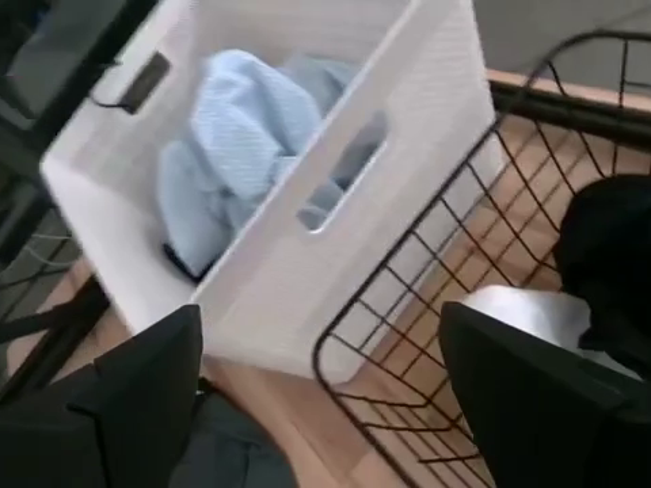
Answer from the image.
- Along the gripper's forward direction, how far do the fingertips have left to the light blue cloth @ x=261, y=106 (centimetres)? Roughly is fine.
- 28 cm forward.
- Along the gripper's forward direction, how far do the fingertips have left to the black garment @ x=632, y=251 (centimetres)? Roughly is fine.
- 12 cm forward.
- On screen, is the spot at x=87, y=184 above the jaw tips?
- Yes.
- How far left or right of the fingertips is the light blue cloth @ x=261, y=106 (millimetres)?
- My estimate is 33 mm left.
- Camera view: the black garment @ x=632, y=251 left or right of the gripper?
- It's right for the black garment @ x=632, y=251.
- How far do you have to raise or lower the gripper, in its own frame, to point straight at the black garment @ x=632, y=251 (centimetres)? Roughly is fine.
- Move 3 cm down.
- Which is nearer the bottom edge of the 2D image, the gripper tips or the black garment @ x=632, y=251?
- The gripper tips are closer to the bottom edge than the black garment @ x=632, y=251.
